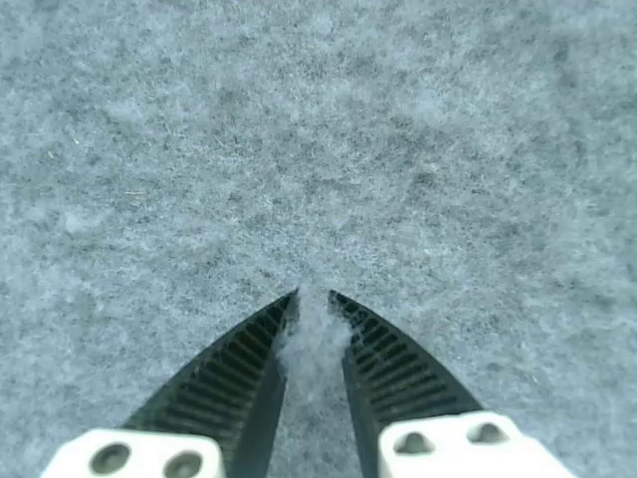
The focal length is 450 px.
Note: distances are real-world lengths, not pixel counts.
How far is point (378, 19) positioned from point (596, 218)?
0.290 feet

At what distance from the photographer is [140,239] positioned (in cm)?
14.0

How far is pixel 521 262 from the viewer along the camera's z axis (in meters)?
0.131

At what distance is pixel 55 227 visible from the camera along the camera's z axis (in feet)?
0.466

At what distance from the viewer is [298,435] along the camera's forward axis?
5.19 inches

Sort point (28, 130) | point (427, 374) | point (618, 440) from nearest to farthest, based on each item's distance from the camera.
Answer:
point (427, 374), point (618, 440), point (28, 130)

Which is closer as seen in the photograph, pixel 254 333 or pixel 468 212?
pixel 254 333

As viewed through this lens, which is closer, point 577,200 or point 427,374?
point 427,374

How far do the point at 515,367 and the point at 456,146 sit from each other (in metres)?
0.066

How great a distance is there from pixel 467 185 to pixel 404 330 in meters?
0.047

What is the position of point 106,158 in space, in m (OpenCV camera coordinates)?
(-0.067, -0.025, 0.144)

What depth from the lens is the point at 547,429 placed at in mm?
126

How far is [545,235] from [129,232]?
125mm

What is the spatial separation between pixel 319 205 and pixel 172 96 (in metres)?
0.059

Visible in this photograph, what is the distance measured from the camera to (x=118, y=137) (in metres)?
0.144

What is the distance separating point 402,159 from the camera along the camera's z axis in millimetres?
136

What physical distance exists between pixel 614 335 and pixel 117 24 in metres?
0.180

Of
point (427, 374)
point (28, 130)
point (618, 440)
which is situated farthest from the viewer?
point (28, 130)

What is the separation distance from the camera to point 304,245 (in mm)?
137

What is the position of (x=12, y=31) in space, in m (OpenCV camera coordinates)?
(-0.104, -0.070, 0.151)

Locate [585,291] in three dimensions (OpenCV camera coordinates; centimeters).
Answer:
(7.6, 1.5, 12.9)

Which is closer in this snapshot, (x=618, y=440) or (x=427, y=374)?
(x=427, y=374)

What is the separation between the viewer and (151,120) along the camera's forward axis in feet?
0.472
